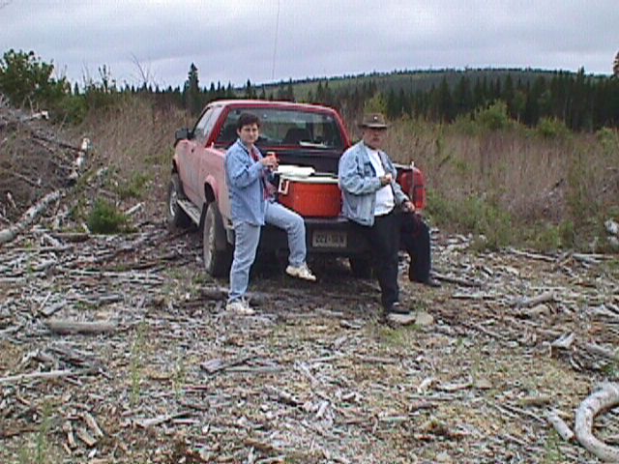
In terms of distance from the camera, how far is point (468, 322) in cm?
719

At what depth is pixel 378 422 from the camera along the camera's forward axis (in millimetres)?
4887

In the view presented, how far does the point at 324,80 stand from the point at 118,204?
63.8 feet

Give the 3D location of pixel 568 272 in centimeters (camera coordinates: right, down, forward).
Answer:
(327, 51, 983)

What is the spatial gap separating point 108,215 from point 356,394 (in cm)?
681

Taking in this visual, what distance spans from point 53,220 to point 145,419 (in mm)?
7846

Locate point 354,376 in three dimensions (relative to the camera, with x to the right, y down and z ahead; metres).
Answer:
(0.33, 1.05, 5.66)

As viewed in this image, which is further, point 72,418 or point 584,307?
point 584,307

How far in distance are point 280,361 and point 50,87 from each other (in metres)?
16.7

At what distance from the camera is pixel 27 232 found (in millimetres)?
11141

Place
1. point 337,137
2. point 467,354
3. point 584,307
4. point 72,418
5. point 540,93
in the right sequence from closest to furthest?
point 72,418 < point 467,354 < point 584,307 < point 337,137 < point 540,93

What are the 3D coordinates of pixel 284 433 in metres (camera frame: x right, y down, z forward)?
(-0.15, 1.21, 4.68)

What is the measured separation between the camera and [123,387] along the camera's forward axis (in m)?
5.32

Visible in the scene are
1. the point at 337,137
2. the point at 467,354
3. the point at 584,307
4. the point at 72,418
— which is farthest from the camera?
the point at 337,137

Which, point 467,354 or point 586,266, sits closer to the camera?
point 467,354

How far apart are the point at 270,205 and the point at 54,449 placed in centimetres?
337

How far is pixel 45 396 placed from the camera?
514cm

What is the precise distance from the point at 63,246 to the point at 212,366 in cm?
498

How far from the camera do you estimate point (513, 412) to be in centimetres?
514

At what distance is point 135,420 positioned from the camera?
478 cm

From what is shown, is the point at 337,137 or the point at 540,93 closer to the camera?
the point at 337,137

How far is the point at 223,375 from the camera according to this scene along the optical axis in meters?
5.58

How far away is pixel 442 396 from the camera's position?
536cm
